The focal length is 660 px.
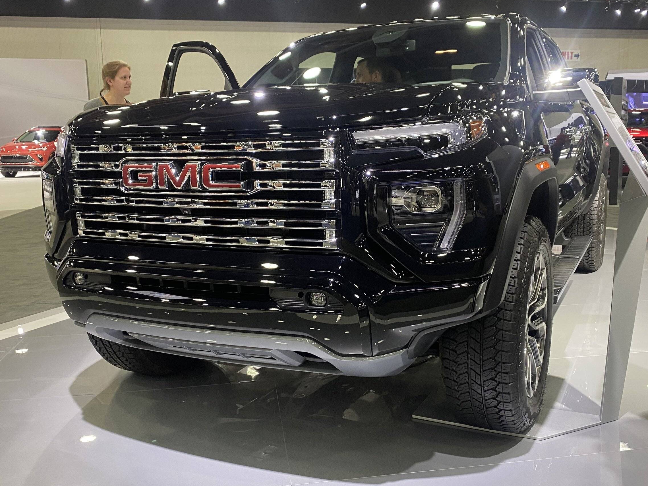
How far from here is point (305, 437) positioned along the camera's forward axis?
2400 mm

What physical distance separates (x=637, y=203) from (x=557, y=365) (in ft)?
3.15

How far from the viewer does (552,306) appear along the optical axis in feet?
8.15

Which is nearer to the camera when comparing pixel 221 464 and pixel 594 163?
pixel 221 464

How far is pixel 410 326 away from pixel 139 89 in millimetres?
18361

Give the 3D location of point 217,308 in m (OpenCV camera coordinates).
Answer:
(-0.32, 0.20, 2.01)

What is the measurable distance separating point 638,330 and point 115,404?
8.78ft

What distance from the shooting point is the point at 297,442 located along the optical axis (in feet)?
7.76

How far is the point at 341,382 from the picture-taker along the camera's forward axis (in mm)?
2872

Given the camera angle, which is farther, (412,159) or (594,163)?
(594,163)

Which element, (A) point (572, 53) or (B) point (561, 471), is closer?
(B) point (561, 471)

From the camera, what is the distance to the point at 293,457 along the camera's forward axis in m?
2.26

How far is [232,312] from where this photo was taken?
6.51 feet

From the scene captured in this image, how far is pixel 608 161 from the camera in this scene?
4.89 metres

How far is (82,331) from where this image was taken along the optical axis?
3.77 m

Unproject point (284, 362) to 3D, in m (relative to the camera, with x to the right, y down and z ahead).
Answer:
(-0.12, 0.37, 2.07)

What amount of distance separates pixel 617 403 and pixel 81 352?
8.32 ft

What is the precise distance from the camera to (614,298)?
2.39 meters

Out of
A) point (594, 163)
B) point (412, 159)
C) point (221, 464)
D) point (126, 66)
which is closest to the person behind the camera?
point (412, 159)

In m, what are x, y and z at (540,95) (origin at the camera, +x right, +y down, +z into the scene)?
(0.78, -0.53, 2.37)

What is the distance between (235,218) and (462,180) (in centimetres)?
69

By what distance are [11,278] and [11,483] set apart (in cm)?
340

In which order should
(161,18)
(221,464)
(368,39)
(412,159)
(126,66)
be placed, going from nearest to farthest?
(412,159) → (221,464) → (368,39) → (126,66) → (161,18)
